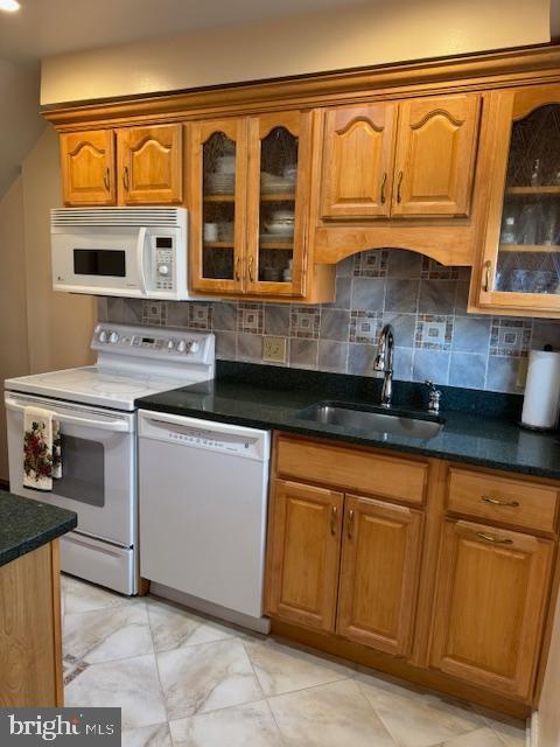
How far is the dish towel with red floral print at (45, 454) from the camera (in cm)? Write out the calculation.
Edges: (43, 409), (42, 491)
Real size ≈ 37.0 cm
Size in pixels = √((43 − 42)² + (491 − 409)²) = 82 px
Focal length ≈ 530 px
Distance = focal length × real size / size in pixels = 530 × 37.0 / 82 = 239.1 cm
